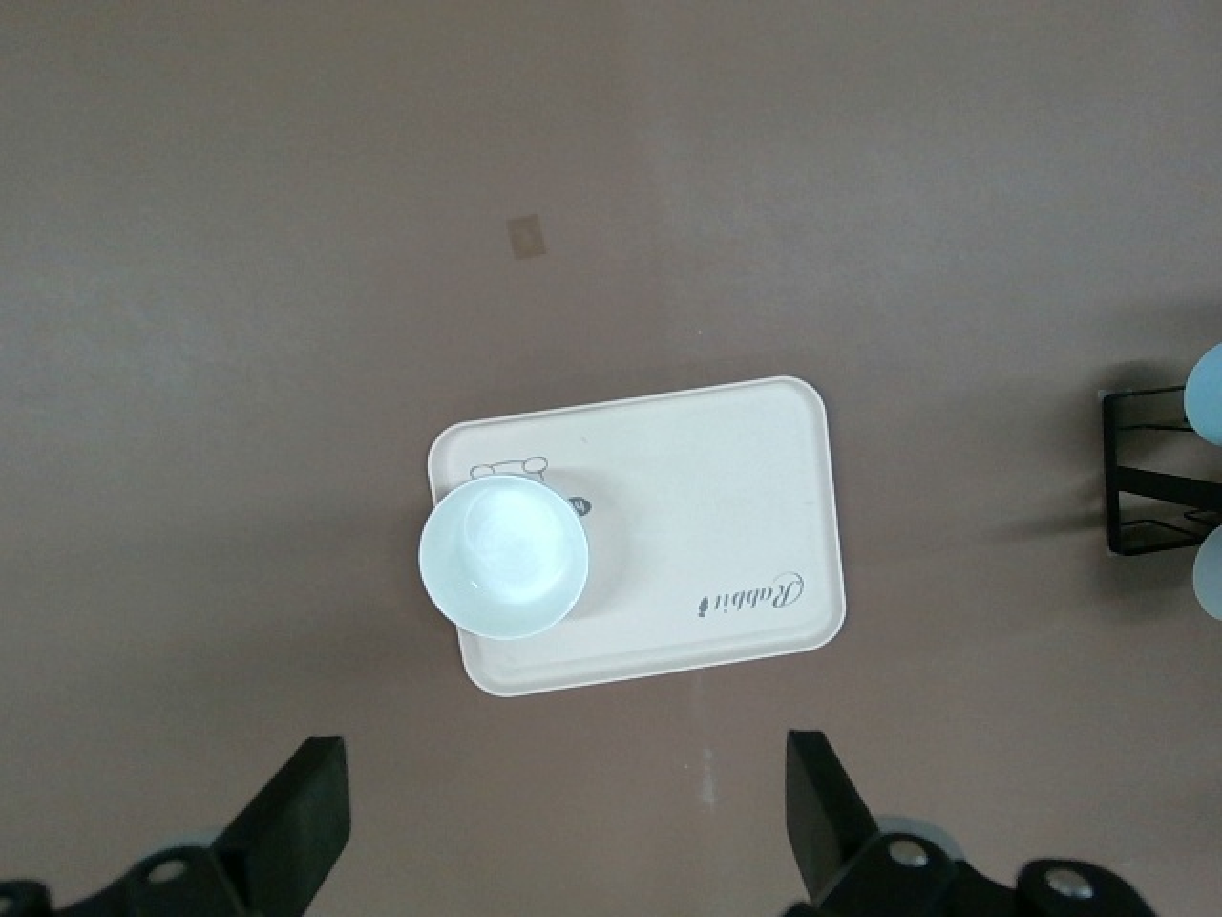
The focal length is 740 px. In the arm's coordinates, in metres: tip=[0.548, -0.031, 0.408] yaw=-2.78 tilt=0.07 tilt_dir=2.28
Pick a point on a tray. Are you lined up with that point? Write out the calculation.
Tray: at (701, 495)
Spot straight below the gripper: (591, 466)
Offset right in the image: about 0.085 m
Offset up in the image: about -0.026 m
Image right, in the arm's axes = (cos(yaw), sin(yaw)) = (cos(-2.78), sin(-2.78)) = (-0.935, -0.354)
Image up, in the arm's axes = (-sin(yaw), cos(yaw)) = (0.354, -0.935)
Move = offset right * image right + offset up * image up = 0.085 * (-0.935, -0.354) + (-0.026) * (0.354, -0.935) = (-0.089, -0.006) m
Target = tip + move = (0.548, -0.031) + (-0.089, -0.006) = (0.459, -0.037) m
Length of the move = sqrt((-0.089)^2 + (-0.006)^2) = 0.089 m
Lined up (within 0.02 m)? 0.089 >= 0.02, so no
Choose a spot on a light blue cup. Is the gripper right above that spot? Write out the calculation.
Light blue cup: at (503, 543)
Spot straight below the gripper: (591, 466)
Offset right in the image: about -0.068 m
Offset up in the image: about -0.055 m
Image right, in the arm's axes = (cos(yaw), sin(yaw)) = (cos(-2.78), sin(-2.78)) = (-0.935, -0.354)
Image up, in the arm's axes = (-sin(yaw), cos(yaw)) = (0.354, -0.935)
Move = offset right * image right + offset up * image up = -0.068 * (-0.935, -0.354) + (-0.055) * (0.354, -0.935) = (0.044, 0.075) m
Target = tip + move = (0.548, -0.031) + (0.044, 0.075) = (0.592, 0.044) m
Length of the move = sqrt(0.044^2 + 0.075^2) = 0.087 m
Lined up (within 0.02 m)? 0.087 >= 0.02, so no
